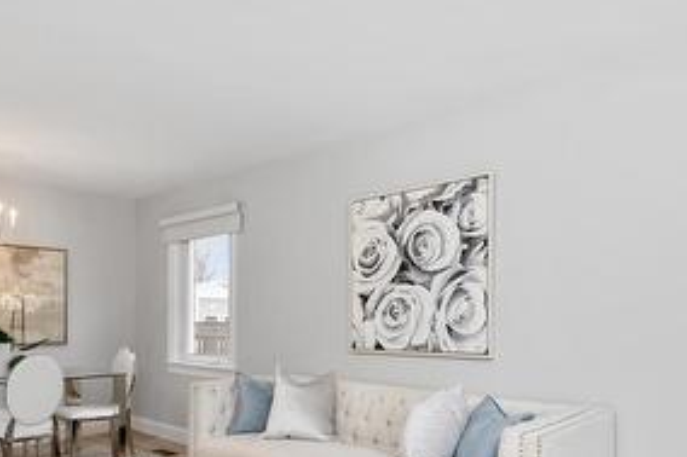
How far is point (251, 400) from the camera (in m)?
3.52
